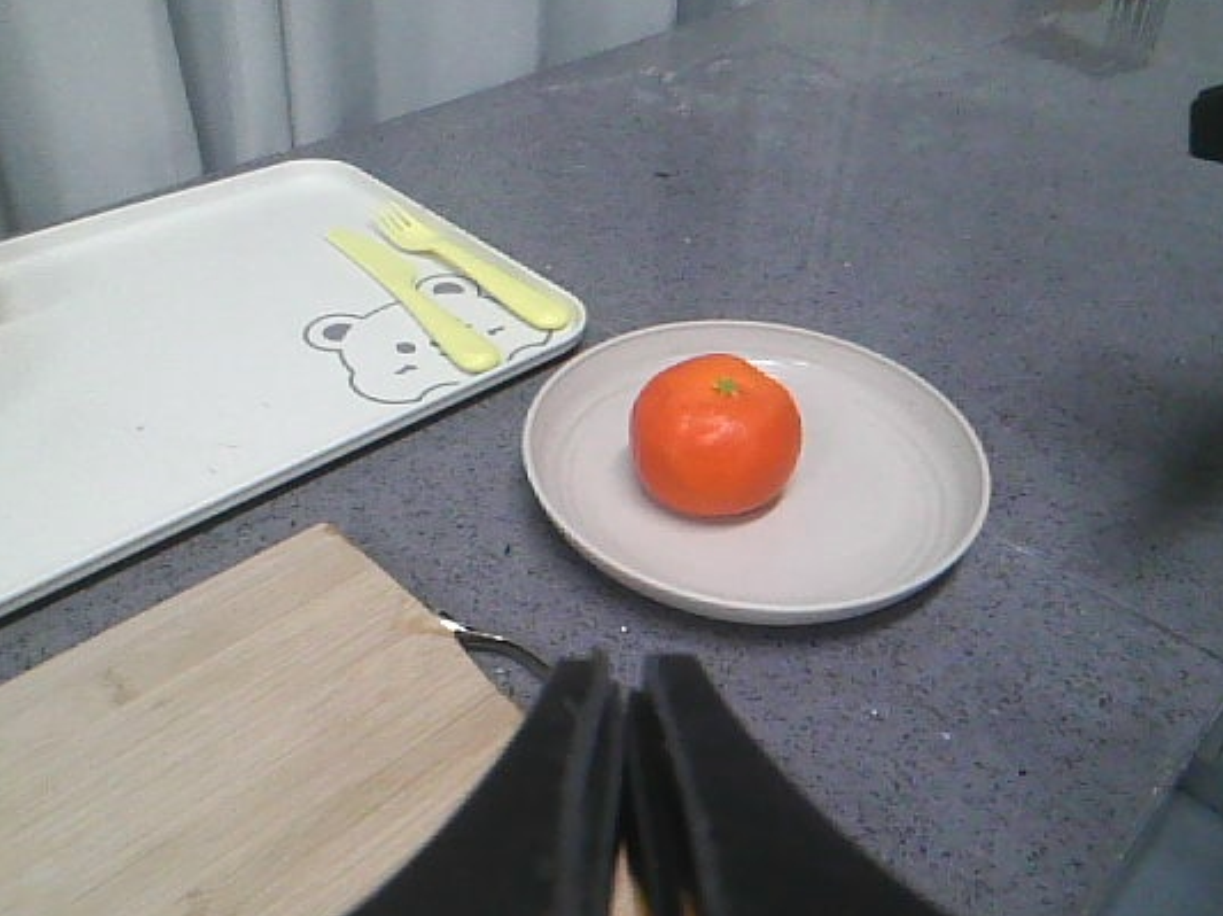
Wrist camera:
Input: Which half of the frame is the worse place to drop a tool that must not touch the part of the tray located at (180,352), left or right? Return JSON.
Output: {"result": "left"}
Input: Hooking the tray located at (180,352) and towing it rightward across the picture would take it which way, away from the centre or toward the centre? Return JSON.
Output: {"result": "toward the centre"}
